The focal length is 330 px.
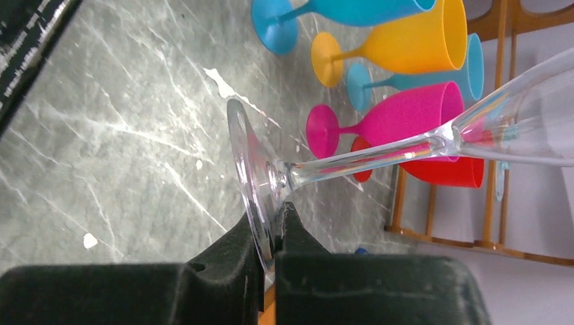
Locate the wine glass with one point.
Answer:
(369,158)

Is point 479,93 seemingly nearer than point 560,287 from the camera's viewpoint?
Yes

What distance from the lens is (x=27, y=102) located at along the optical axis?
0.21 metres

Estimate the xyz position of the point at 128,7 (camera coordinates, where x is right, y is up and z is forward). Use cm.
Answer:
(-12.4, 12.2, 25.4)

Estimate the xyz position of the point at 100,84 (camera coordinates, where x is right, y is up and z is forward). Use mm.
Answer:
(-137, 57, 239)

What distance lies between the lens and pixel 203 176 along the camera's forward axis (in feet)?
1.00

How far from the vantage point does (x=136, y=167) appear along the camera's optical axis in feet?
0.85

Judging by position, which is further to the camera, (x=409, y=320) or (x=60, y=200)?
(x=60, y=200)

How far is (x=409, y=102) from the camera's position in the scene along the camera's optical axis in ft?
1.08

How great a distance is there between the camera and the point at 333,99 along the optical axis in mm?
462

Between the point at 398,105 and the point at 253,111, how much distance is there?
0.15 m

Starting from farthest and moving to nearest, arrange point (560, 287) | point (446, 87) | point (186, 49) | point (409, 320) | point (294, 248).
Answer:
point (560, 287) > point (446, 87) > point (186, 49) > point (294, 248) > point (409, 320)

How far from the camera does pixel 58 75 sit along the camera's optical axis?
220 mm

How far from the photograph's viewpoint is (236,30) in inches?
13.12

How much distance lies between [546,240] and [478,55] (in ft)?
1.23

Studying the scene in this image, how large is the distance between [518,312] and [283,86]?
1.877 feet

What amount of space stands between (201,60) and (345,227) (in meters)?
0.32

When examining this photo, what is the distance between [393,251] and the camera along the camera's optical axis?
0.61m
